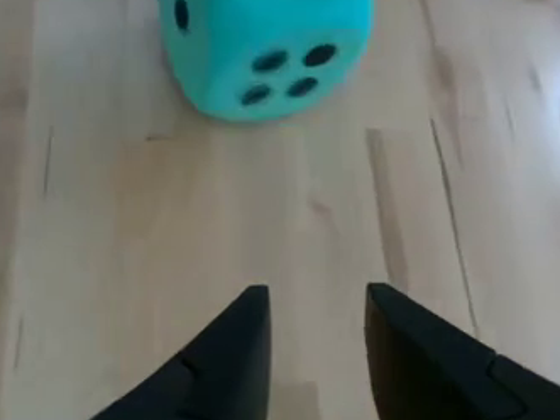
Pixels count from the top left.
Q: Depth reading at the surface at [4, 43], in centimetres?
A: roughly 27.8 centimetres
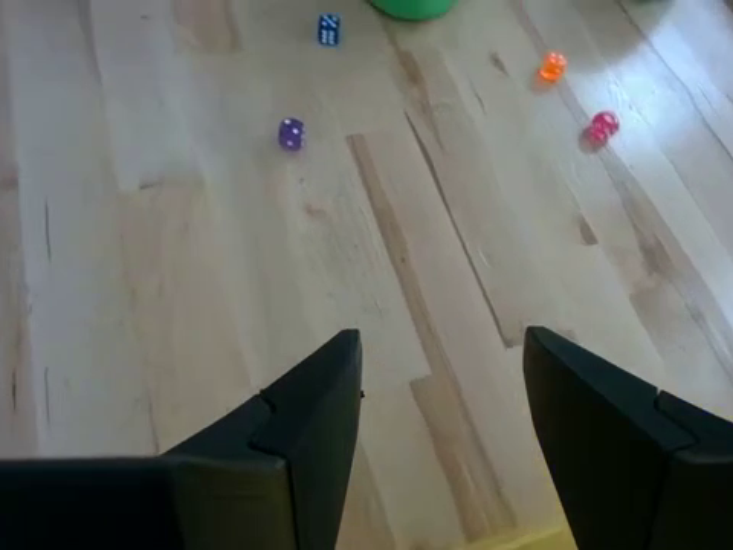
Q: Depth reading at the surface at [342, 95], in centimetres?
A: roughly 32.6 centimetres
